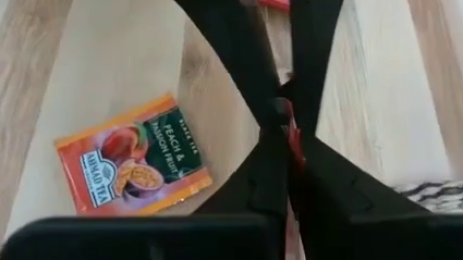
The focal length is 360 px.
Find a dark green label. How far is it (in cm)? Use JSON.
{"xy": [172, 155], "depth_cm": 21.1}
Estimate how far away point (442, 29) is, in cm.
26.6
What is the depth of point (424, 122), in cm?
23.1
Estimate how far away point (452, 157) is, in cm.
22.1
